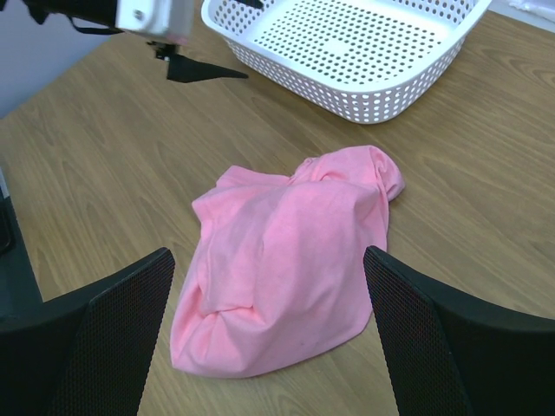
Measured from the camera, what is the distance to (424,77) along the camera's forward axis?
0.368 meters

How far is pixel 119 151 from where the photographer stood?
1.742 ft

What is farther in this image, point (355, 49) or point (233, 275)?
point (355, 49)

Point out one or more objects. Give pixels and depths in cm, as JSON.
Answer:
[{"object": "basket", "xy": [363, 100], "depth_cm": 36.1}, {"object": "t-shirt", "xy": [285, 260], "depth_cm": 28.6}]

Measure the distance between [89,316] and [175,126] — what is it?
47.3 cm

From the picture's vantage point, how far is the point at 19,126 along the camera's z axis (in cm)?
64.3

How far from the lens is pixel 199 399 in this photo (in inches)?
13.19

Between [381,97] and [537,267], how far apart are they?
0.217 m

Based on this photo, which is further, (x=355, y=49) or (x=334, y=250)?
(x=355, y=49)

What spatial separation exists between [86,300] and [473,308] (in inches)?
3.83

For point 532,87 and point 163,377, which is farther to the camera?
point 532,87

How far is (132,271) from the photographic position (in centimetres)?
11.4

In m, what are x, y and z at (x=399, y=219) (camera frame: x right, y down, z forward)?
(0.126, 0.010, 0.360)

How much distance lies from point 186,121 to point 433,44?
0.364 m

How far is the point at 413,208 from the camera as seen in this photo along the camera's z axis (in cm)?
36.1

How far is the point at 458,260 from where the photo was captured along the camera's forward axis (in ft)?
1.071

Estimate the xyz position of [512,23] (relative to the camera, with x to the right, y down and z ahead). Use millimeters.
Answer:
(299, -240, 435)

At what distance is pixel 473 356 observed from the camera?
66 mm
